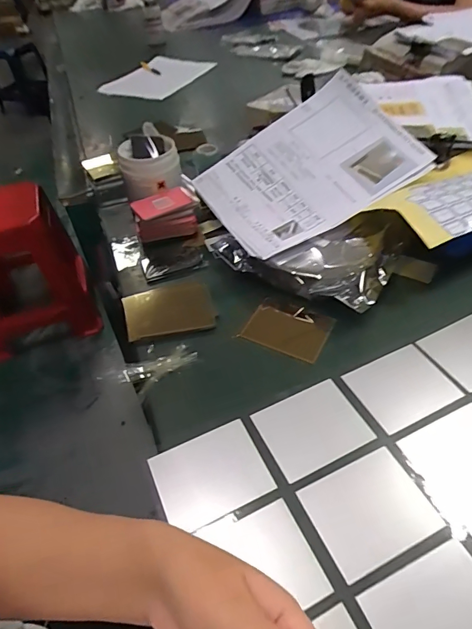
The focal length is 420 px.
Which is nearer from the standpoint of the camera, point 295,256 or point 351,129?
point 295,256

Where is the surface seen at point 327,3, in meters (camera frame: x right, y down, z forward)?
(0.324, -1.100, 1.471)

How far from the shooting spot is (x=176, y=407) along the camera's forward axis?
44.7 centimetres

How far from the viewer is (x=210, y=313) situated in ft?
1.760

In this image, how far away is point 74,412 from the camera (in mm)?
1321

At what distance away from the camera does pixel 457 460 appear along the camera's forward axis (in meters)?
0.412

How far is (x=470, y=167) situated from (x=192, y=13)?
1.417 meters

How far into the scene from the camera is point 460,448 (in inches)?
16.22

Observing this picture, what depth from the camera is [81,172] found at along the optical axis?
0.813 metres

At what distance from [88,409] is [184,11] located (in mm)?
1509

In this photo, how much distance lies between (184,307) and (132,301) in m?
0.073

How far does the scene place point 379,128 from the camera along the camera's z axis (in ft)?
1.979

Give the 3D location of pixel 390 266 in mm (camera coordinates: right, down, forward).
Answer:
(205, -64, 553)

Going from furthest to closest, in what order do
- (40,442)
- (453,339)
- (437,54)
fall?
(40,442) > (437,54) > (453,339)

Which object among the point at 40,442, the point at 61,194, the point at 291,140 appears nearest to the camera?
the point at 291,140

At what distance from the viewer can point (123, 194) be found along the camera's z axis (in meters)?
0.734

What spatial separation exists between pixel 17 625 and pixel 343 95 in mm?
769

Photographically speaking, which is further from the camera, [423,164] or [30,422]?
[30,422]

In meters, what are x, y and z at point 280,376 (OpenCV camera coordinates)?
(0.050, 0.070, 0.466)

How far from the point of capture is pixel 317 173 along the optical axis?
1.985ft

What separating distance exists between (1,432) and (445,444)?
4.399ft

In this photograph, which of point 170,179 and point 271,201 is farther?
point 170,179

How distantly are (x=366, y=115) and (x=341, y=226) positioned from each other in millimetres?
183
